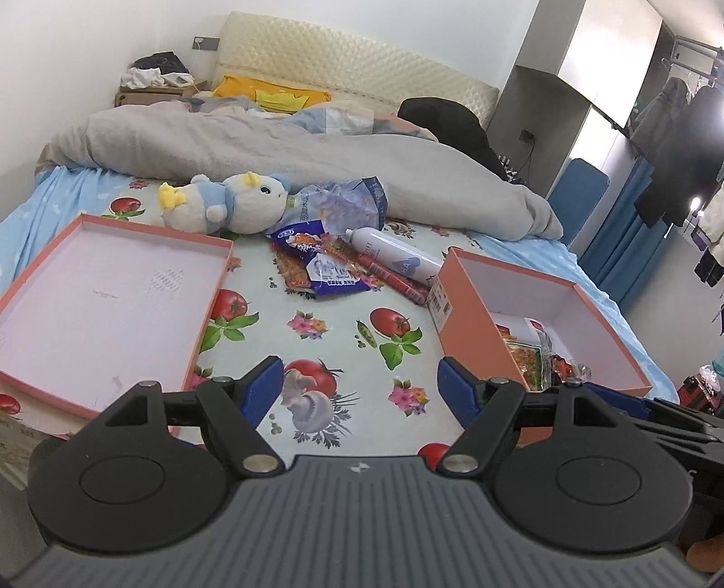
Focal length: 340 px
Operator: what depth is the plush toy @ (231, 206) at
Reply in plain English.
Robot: Somewhere near 54.6 cm.
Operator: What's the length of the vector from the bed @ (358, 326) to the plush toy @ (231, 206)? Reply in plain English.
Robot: It comes to 29.7 cm.
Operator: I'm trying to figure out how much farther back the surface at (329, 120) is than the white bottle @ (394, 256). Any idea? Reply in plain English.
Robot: Estimated 46.4 cm.
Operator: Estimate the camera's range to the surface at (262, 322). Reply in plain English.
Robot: Around 45.6 cm.
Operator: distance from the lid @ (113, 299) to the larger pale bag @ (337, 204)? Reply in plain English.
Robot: About 45.4 cm apart.
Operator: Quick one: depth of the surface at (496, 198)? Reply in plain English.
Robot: It's about 100.4 cm away.
